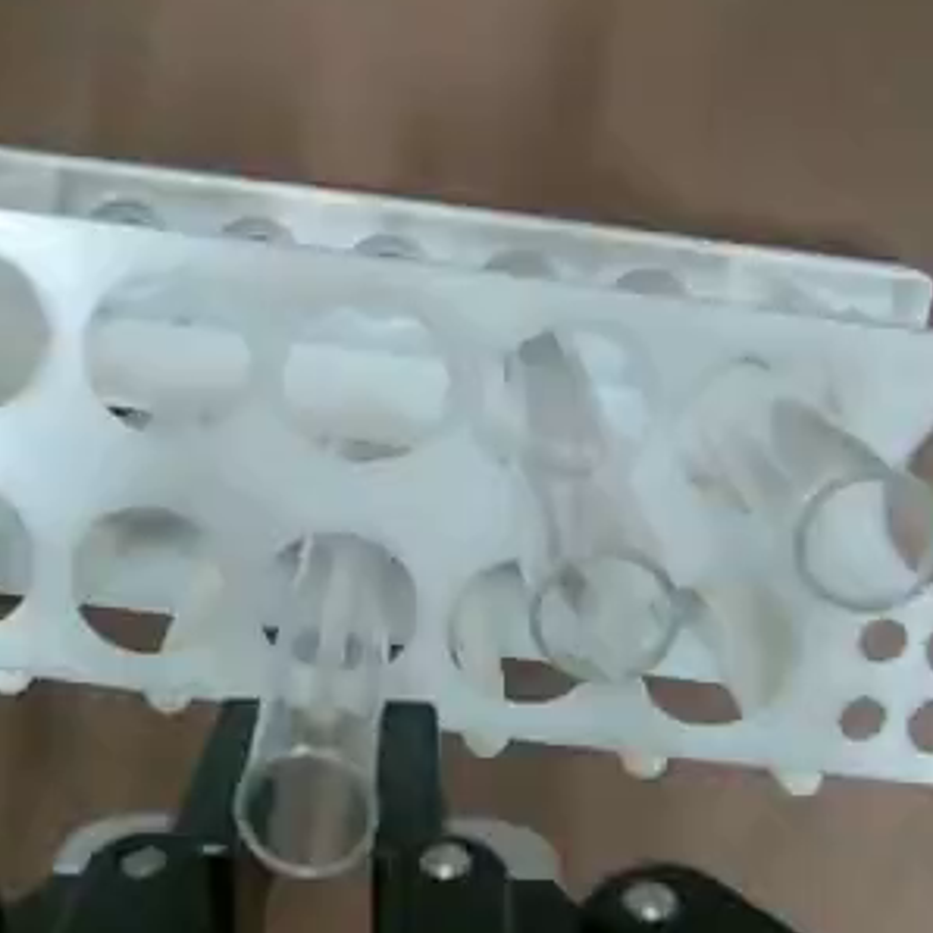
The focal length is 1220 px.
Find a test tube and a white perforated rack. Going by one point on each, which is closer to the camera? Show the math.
Test tube: pixel (305, 809), depth ≈ 13.0 cm
White perforated rack: pixel (180, 349), depth ≈ 17.7 cm
Depths: 13.0 < 17.7
Answer: test tube
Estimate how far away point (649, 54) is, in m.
0.250
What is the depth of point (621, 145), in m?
0.254
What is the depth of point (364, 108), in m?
0.253
